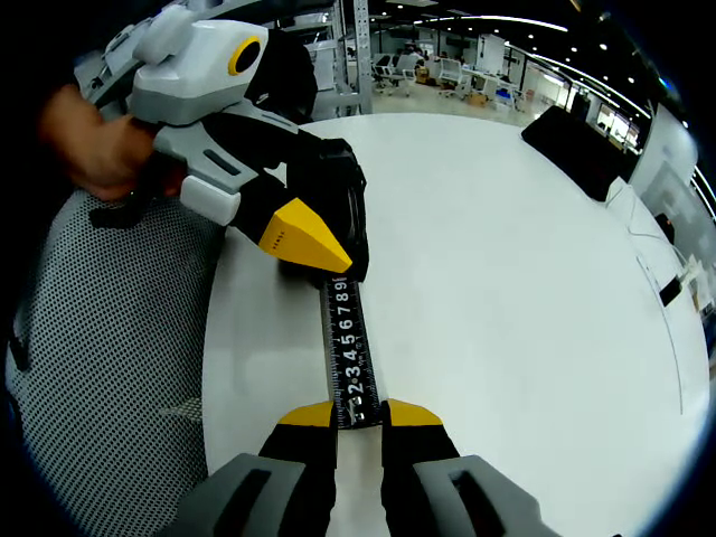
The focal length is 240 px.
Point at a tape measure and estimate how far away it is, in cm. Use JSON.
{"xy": [356, 399], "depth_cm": 10.5}
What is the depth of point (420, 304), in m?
0.161
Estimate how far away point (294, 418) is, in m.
0.081
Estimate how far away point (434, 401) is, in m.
0.125
